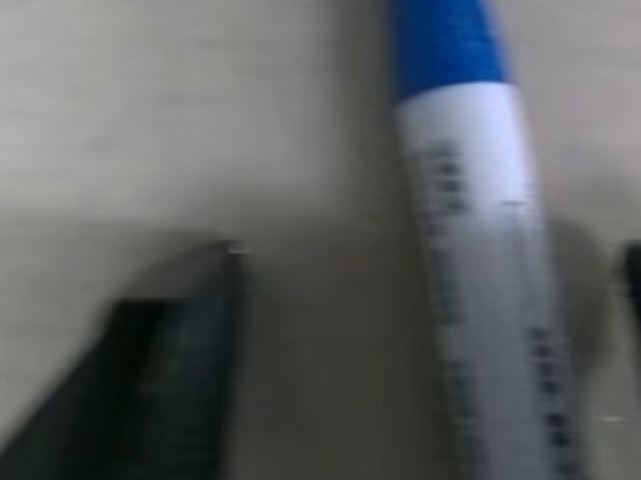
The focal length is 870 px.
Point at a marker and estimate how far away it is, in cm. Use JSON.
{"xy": [481, 280], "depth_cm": 9.4}
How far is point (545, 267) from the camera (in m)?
0.096
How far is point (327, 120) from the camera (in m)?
0.109
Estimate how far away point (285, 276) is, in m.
0.103
